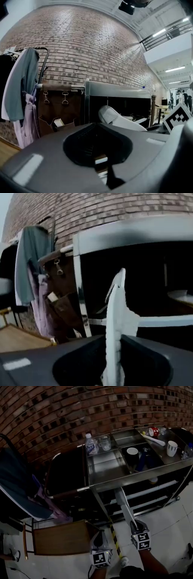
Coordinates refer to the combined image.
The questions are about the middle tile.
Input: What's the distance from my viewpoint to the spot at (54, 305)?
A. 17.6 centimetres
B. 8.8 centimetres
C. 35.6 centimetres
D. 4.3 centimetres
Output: C.
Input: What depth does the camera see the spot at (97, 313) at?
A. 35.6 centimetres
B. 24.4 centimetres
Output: A.
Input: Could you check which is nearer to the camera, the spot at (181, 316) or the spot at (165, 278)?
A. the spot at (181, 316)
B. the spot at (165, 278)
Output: A.
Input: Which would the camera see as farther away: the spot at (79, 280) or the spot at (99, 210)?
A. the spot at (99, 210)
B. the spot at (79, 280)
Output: A.
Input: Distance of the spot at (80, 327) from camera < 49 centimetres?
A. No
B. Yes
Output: B.
